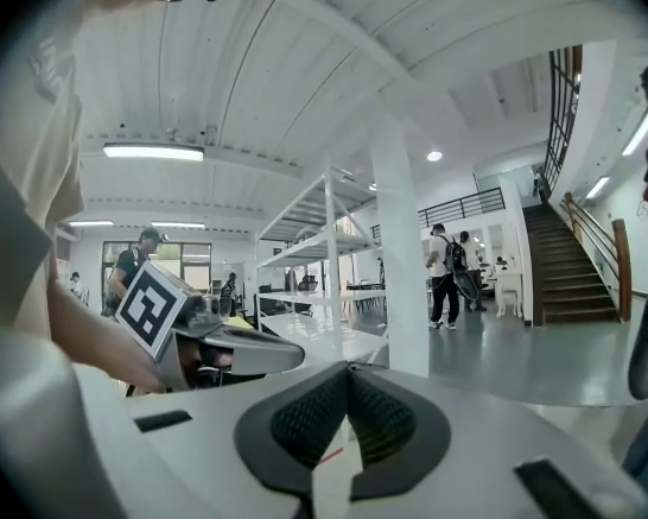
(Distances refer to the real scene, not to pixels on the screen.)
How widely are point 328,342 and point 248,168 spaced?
2.34 metres

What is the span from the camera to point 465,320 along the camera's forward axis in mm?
2382

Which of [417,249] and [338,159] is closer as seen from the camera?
[417,249]

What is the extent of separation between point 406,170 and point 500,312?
2934 mm

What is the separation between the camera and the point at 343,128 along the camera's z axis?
1.79 m

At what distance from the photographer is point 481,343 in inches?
55.90

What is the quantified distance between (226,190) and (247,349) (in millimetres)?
3693

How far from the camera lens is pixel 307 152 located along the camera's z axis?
2313 millimetres

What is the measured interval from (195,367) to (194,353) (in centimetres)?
1.6

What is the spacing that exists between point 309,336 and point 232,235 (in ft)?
14.80

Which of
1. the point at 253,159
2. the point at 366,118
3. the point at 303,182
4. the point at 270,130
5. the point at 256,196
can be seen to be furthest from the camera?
the point at 256,196

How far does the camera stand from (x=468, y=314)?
2.70 meters

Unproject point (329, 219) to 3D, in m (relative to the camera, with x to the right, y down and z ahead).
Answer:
(0.031, -0.252, 1.101)

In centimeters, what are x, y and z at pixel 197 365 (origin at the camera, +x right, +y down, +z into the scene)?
(-12.7, 10.0, 14.2)

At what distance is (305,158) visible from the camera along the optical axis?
7.982ft

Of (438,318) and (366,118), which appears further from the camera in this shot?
(438,318)

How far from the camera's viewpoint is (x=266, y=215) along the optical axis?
4.26 metres

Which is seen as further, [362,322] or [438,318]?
[362,322]

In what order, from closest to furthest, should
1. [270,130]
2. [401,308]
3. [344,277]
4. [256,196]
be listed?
[401,308], [270,130], [256,196], [344,277]

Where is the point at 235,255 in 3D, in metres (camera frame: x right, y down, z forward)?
(-2.605, -0.119, 5.076)

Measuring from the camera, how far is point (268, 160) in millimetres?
2353

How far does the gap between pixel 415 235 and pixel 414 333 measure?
28.19 inches

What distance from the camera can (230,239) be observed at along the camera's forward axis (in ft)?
16.53
